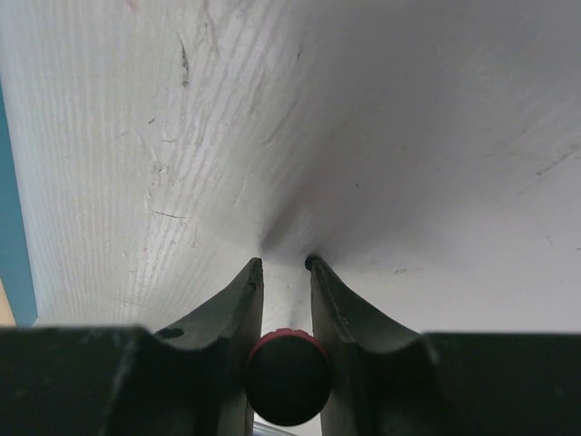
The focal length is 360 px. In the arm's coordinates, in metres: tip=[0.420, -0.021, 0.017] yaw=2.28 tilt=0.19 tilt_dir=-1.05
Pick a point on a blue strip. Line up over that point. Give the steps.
Blue strip: at (14, 265)
Spot straight below the gripper: (290, 255)
Error right in the image ≈ -0.164 m
Error up in the image ≈ -0.047 m
Image right, in the arm's axes = (cos(yaw), sin(yaw)) = (cos(2.28), sin(2.28)) = (-0.651, 0.759)
Image up, in the arm's axes = (-sin(yaw), cos(yaw)) = (-0.759, -0.651)
Move = error right × image right + error up × image up = -0.164 × (-0.651, 0.759) + (-0.047) × (-0.759, -0.651) = (0.142, -0.094) m
New position = tip + move = (0.420, -0.021) + (0.142, -0.094) = (0.562, -0.115) m
Length of the move = √(0.142² + (-0.094)²) = 0.170 m
Lined up before the move (within 0.02 m)? 0.170 ≥ 0.02, so no
